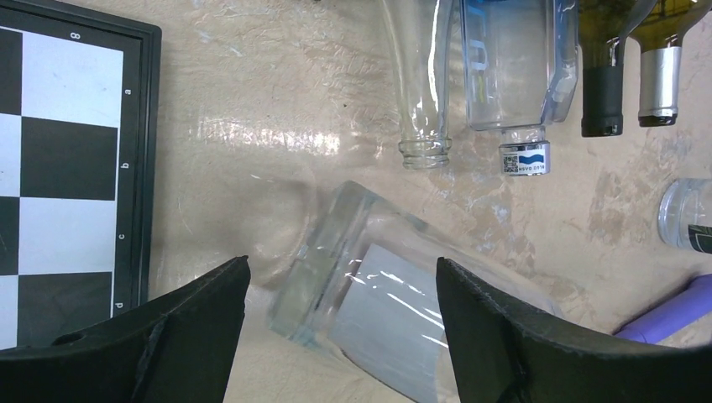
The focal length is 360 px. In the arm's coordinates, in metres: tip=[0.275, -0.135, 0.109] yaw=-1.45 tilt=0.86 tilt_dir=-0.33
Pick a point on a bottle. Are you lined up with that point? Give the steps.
Bottle: at (656, 56)
Spot straight below the gripper: (279, 228)
Error right in the picture: about 0.332 m
Error up in the picture: about 0.144 m
Picture right, in the arm's axes = (cos(yaw), sin(yaw)) = (cos(-1.45), sin(-1.45)) = (0.121, -0.993)
Picture up, in the arm's axes = (-sin(yaw), cos(yaw)) = (0.993, 0.121)
Move = error right * picture right + error up * picture up = 0.332 * (0.121, -0.993) + 0.144 * (0.993, 0.121) = (0.183, -0.312) m
New position = tip + move = (0.275, -0.135) + (0.183, -0.312) = (0.458, -0.447) m
Distance to move = sqrt(0.183^2 + (-0.312)^2) = 0.362 m
Lined up (within 0.02 m)? 0.362 >= 0.02, so no
